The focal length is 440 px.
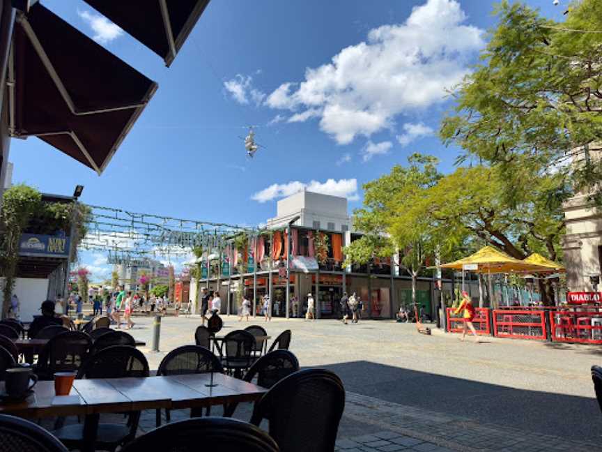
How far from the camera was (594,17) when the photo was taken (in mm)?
9023

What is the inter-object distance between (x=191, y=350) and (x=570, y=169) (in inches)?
443

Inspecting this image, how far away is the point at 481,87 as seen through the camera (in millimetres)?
11242

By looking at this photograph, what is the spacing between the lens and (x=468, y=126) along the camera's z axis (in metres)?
12.2

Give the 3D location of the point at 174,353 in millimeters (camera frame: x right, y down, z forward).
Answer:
(-1091, 1103, 3812)

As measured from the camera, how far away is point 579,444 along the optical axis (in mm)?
4328

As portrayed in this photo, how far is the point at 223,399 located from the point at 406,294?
38.0 meters

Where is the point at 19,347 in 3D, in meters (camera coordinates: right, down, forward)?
(-3.89, 1.68, 6.11)

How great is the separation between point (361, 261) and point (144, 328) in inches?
661

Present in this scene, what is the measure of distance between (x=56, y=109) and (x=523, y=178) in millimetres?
11511

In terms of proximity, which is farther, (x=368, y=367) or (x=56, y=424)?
(x=368, y=367)

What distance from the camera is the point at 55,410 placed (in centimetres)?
235

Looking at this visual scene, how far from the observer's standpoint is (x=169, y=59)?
164 inches

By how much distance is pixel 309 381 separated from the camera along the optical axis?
225 cm

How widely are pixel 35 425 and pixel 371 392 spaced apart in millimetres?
6120

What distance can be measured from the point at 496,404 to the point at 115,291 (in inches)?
1753

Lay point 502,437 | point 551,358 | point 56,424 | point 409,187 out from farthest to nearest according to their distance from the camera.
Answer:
point 409,187, point 551,358, point 502,437, point 56,424

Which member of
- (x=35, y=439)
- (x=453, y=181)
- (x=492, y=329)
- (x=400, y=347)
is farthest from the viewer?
(x=453, y=181)

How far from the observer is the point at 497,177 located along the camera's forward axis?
520 inches

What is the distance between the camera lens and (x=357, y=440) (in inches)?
172

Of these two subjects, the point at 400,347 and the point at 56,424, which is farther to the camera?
the point at 400,347

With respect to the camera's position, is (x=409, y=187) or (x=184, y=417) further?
(x=409, y=187)

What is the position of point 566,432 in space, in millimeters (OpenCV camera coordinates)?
(2878, 2229, 4785)
